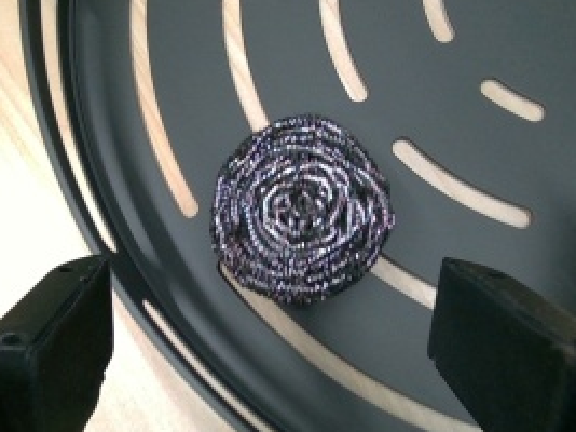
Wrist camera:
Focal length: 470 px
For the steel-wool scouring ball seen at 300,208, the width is 5.7cm.
